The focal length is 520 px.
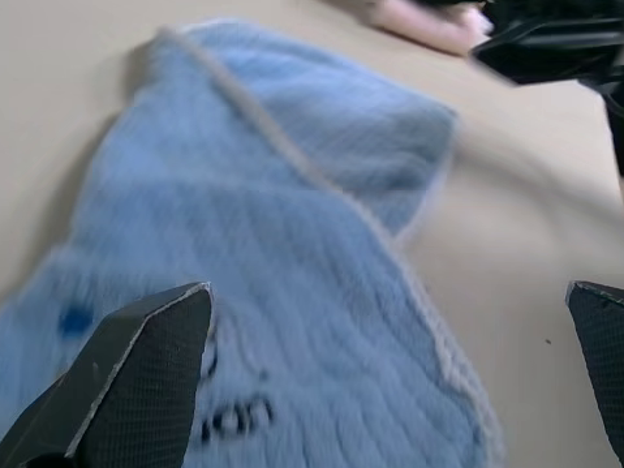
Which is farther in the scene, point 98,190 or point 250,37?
point 250,37

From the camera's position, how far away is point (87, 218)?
19.4 centimetres

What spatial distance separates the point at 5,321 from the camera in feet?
0.495

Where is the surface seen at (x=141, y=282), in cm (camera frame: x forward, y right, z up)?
(17.8, -5.8, -1.7)

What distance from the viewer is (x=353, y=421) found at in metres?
0.169

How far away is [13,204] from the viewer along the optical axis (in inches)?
8.00

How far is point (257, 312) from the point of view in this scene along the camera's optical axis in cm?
18.8

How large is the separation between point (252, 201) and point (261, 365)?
0.084m

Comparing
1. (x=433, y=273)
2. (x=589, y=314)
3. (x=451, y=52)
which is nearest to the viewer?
(x=589, y=314)

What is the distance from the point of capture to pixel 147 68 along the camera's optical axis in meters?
0.326

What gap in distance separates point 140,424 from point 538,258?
0.267 metres

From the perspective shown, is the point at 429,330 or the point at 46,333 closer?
the point at 46,333

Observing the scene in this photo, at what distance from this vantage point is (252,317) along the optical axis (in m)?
0.186

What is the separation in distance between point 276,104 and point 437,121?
0.134 meters

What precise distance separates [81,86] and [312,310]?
0.626 feet

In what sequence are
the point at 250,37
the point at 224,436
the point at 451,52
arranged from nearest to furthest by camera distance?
the point at 224,436 < the point at 250,37 < the point at 451,52

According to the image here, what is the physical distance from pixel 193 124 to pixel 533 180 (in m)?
0.247

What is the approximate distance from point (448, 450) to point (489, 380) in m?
0.042

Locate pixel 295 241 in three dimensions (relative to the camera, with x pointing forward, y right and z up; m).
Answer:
(0.222, -0.007, -0.004)

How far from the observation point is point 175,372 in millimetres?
84

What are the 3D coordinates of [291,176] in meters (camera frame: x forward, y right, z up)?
(0.260, -0.010, 0.028)

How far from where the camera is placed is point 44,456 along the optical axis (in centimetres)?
5.6
